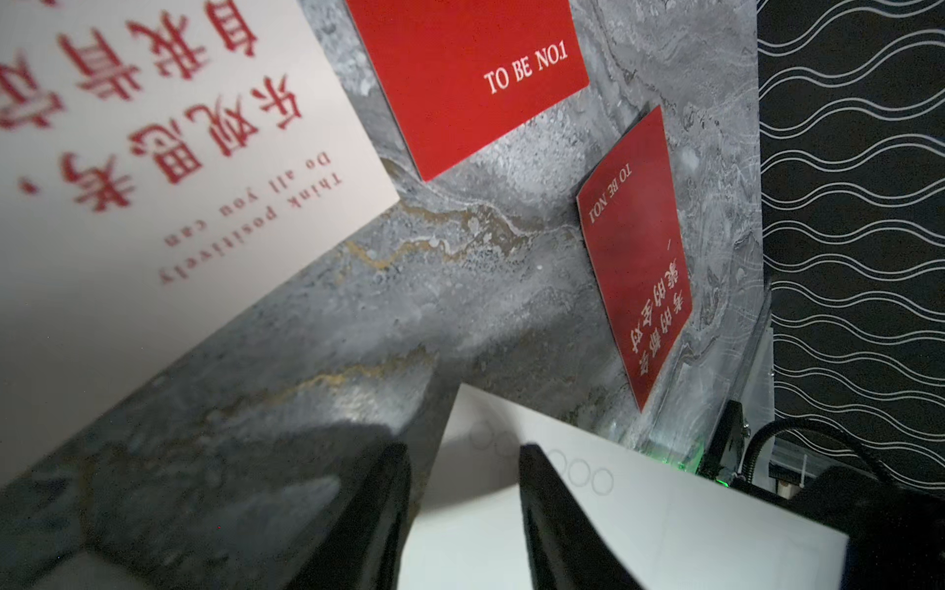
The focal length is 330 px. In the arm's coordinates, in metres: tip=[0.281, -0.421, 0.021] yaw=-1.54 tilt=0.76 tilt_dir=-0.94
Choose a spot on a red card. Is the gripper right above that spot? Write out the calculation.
Red card: pixel (628, 197)
Spot straight below the gripper: (461, 462)
Offset right in the picture ≈ 0.112 m
Offset up in the picture ≈ 0.084 m
Picture right, in the arm's axes = (cos(yaw), sin(yaw)) = (cos(-1.54), sin(-1.54)) = (0.031, -1.000)
Picture up, in the arm's axes = (-sin(yaw), cos(yaw)) = (1.000, 0.031)
Move = offset right × picture right + offset up × picture up = 0.112 × (0.031, -1.000) + 0.084 × (1.000, 0.031) = (0.087, -0.109) m
Target = tip + move = (0.281, -0.421) + (0.087, -0.109) = (0.368, -0.530) m
Length of the move = √(0.087² + (-0.109)²) = 0.139 m
Lined up (within 0.02 m)? 0.139 ≥ 0.02, so no
